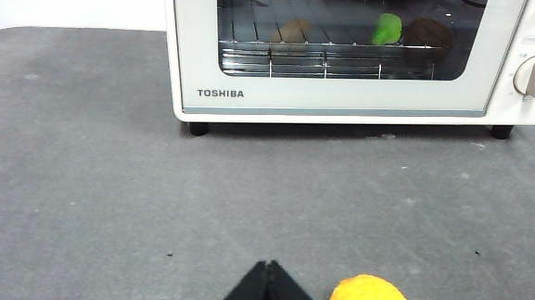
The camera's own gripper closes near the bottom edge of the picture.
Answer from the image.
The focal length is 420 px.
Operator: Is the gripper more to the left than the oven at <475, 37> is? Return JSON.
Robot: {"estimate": true}
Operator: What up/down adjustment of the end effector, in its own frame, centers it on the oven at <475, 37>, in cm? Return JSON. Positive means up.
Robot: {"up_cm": 6.7}
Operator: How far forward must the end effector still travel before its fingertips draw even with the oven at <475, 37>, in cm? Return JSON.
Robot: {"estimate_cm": 29.1}
